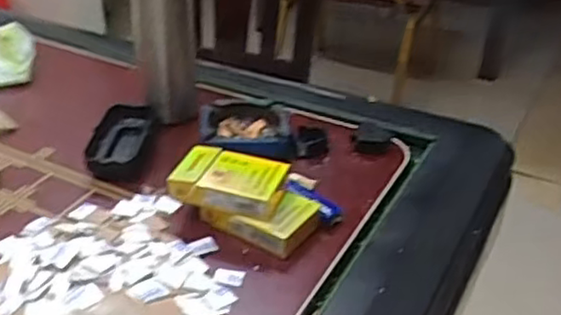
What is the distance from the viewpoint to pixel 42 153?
2.195 feet

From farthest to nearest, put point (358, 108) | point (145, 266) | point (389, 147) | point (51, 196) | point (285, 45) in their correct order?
point (285, 45) → point (358, 108) → point (389, 147) → point (51, 196) → point (145, 266)

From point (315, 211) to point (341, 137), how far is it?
15.4cm

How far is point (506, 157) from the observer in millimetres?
727

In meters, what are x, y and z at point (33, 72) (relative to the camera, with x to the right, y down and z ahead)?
(-0.298, -0.103, 0.808)

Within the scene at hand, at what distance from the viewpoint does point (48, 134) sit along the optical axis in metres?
0.742

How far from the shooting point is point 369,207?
62.5 centimetres

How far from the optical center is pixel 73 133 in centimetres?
74.9

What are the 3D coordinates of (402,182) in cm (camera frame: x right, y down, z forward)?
(11.6, 2.4, 65.7)

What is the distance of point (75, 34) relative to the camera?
3.147 ft

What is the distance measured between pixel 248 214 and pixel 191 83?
30.0 centimetres

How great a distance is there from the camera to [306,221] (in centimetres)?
56.2

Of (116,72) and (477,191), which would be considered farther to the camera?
(116,72)

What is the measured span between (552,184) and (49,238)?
73.84 inches

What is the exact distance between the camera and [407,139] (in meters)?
0.720

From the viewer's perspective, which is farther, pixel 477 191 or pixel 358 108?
pixel 358 108

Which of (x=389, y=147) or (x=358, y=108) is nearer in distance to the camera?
(x=389, y=147)

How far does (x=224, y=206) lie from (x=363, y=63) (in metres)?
2.187

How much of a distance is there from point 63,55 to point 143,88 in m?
0.141

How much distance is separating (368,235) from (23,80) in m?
0.466

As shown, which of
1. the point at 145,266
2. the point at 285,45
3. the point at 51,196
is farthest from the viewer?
the point at 285,45

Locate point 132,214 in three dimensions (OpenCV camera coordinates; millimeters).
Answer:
(-131, 51, 591)

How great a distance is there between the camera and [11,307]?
1.525 ft
